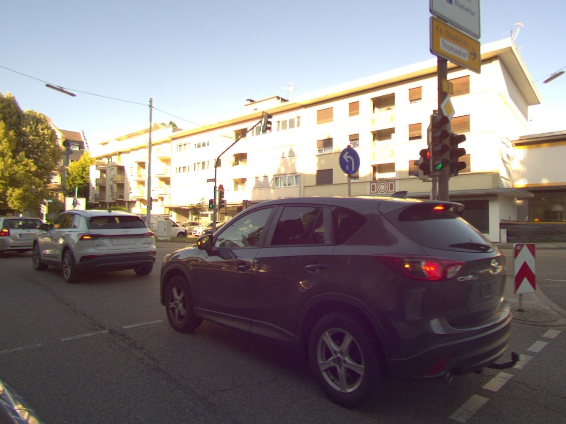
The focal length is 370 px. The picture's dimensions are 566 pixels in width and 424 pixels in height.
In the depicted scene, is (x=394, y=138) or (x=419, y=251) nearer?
(x=419, y=251)

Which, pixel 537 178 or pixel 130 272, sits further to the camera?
pixel 537 178

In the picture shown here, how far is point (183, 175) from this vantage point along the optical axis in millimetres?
49826

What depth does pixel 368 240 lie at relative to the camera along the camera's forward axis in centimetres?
282

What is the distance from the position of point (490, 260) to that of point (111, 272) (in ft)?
25.1

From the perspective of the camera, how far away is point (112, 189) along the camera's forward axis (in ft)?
205

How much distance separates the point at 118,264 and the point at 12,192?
42813 millimetres

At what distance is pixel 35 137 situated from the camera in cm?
4799

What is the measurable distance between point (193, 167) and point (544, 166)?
122 ft

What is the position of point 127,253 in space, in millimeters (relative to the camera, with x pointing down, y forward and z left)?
(888, 8501, 3423)

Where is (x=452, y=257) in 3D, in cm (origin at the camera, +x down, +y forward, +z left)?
(31, 253, -118)

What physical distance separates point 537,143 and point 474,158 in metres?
5.26

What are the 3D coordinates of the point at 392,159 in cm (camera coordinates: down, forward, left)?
(-409, 2935, -872)

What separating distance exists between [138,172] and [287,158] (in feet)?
98.6

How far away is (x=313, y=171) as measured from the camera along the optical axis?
34.7 metres

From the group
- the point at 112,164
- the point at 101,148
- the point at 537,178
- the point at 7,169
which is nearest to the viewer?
the point at 537,178

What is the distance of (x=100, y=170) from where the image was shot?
64017 mm

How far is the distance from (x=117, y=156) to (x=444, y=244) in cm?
6614

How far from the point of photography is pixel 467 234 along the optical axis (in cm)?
285

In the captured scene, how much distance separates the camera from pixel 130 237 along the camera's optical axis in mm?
8588

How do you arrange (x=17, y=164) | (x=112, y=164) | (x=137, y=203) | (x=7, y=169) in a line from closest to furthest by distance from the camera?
(x=7, y=169) < (x=17, y=164) < (x=137, y=203) < (x=112, y=164)

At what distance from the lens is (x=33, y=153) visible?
159 ft

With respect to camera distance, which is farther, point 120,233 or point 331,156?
point 331,156
